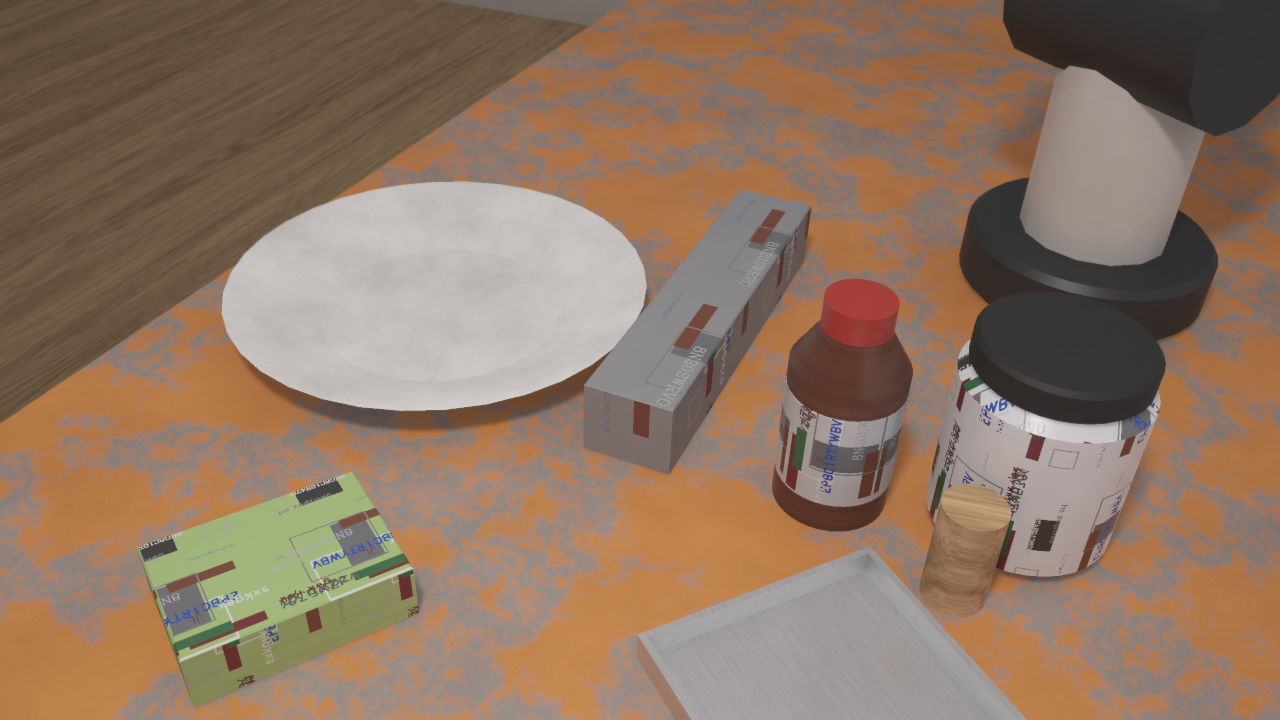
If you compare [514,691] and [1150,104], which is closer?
[514,691]

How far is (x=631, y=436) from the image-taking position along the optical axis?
1.714 ft

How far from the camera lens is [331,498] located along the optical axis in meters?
0.470

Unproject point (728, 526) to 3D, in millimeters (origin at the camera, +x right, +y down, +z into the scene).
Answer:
(39, 73, 502)

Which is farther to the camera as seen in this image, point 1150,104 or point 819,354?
point 1150,104

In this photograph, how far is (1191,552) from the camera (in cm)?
49.8

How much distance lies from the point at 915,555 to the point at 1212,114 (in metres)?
0.259

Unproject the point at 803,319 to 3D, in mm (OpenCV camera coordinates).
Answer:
(90, -22, 632)

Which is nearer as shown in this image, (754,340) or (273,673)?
(273,673)

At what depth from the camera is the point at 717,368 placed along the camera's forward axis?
1.825ft

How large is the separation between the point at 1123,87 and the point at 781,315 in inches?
8.08

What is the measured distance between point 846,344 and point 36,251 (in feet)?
7.780

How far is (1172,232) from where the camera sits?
65.1 centimetres

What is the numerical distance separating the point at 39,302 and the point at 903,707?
7.344 feet

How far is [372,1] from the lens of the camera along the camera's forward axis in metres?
3.645

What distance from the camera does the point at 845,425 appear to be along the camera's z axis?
1.527 feet

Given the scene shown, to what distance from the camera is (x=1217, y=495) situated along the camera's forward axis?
52.7 cm

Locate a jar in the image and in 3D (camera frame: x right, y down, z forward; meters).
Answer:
(1050, 423), at (0.155, 0.024, 0.435)
